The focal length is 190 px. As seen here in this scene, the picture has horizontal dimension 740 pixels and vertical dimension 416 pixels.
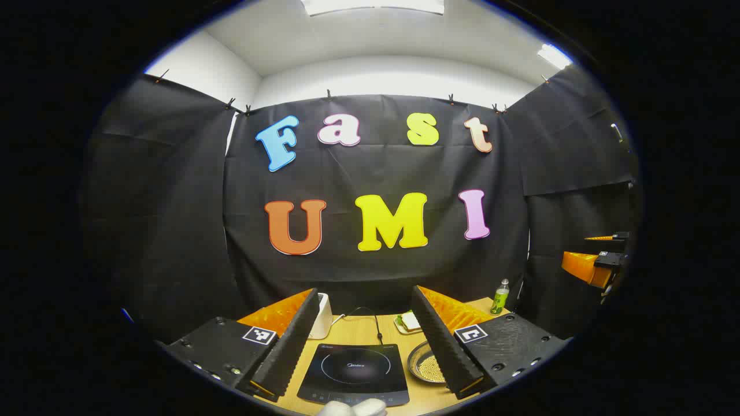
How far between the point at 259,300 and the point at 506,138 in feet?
6.056

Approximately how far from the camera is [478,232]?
2.744 ft

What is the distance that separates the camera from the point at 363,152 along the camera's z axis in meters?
0.854

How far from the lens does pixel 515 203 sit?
2.721 ft

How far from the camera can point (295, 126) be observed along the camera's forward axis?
847 mm

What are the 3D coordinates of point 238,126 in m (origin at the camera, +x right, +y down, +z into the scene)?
(-0.800, -0.590, 0.812)

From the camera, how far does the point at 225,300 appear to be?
60.1 centimetres

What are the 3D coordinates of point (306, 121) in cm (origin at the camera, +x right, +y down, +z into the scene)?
(-33.8, -55.6, 85.3)

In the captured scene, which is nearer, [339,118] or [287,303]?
[287,303]

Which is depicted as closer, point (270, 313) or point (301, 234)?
point (270, 313)

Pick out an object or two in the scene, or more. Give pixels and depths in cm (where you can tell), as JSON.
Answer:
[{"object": "cable", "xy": [376, 323]}, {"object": "green bottle", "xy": [500, 296], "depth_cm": 52.2}, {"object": "black induction cooktop", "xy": [353, 372]}, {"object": "pot", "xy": [425, 363]}]

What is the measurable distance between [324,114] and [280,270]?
949mm

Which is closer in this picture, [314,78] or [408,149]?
[408,149]

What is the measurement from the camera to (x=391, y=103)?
88.1 centimetres

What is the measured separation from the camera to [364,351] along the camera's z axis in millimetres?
444

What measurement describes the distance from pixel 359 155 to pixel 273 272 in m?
0.779

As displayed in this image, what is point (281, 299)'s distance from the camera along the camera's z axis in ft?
2.525

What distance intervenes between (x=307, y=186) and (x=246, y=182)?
352 millimetres
